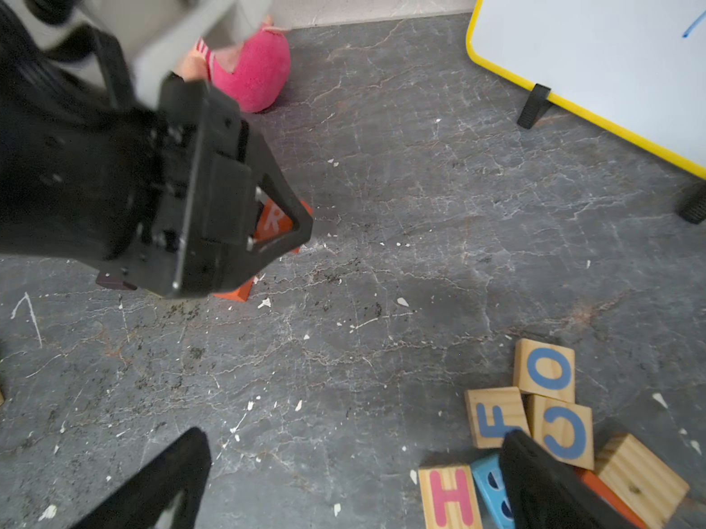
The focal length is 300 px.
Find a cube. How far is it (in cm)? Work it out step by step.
Pixel: (543, 375)
Endpoints: (540, 394), (551, 344)
Size in the image = √((551 − 540)² + (394 − 344)²) = 51 px
Physical size ≈ 2.9 cm
Distance = focal length × physical size / size in the image = 300 × 2.9 / 51 = 17.1 cm
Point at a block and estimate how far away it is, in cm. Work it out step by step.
Pixel: (642, 481)
Endpoints: (622, 500), (658, 458)
Size in the image = √((658 − 622)² + (500 − 458)²) = 55 px
Physical size ≈ 2.9 cm
Distance = focal length × physical size / size in the image = 300 × 2.9 / 55 = 15.8 cm
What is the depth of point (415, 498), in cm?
18.1
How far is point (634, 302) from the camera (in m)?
0.202
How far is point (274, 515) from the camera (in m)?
0.190
